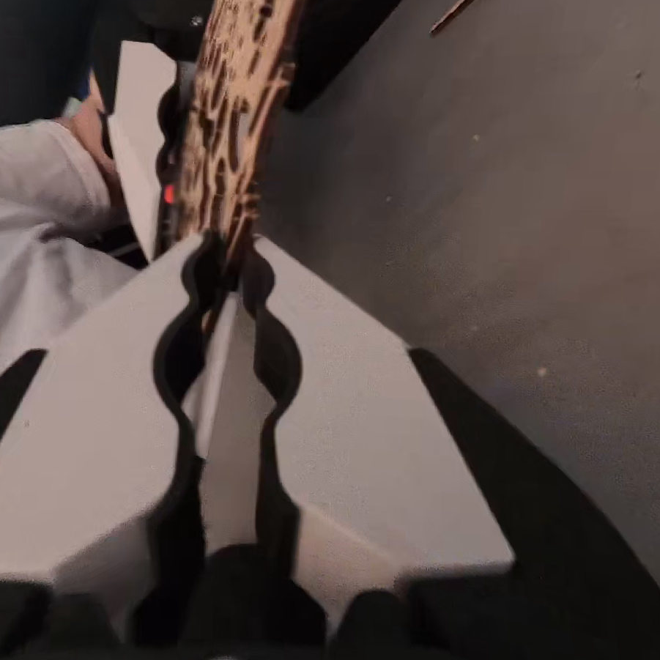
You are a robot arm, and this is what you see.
From where the picture was taken, pixel (103, 25) is about 9.4in away.
The camera sees pixel (335, 251) at a depth of 10.8in.
The camera's distance to pixel (319, 19) comes out to 14.5in.
Measured from the camera, pixel (434, 288) is 8.1in away.
Ranking pixel (114, 59) and pixel (37, 335) by depth, the farther comes out as pixel (37, 335).
Pixel (314, 262) sits 11.3in from the camera.
